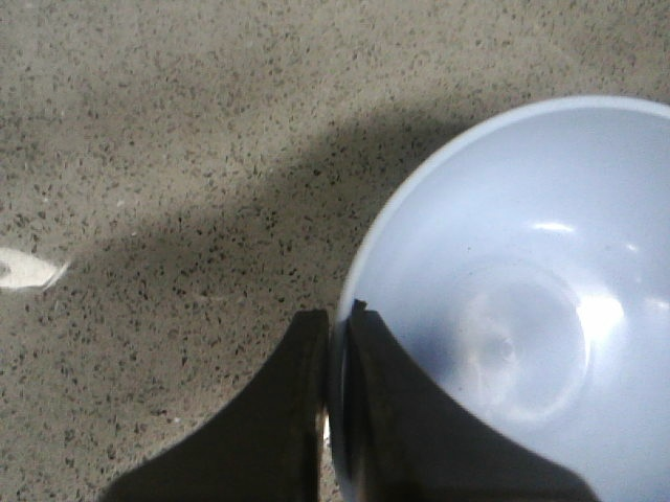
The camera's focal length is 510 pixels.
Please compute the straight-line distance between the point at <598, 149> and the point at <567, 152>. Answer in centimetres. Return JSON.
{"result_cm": 0.8}
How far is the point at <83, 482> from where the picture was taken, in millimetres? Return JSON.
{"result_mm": 204}
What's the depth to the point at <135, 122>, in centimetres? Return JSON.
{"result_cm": 22.3}
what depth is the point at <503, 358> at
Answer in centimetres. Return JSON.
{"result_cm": 17.0}
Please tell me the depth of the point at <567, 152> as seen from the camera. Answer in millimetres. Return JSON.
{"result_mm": 144}
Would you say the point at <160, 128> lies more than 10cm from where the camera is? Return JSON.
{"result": true}
